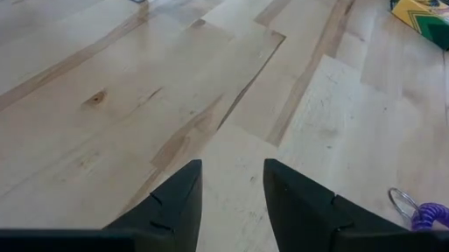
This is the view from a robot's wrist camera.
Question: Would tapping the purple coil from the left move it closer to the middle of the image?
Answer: no

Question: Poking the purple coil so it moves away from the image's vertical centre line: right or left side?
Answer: left

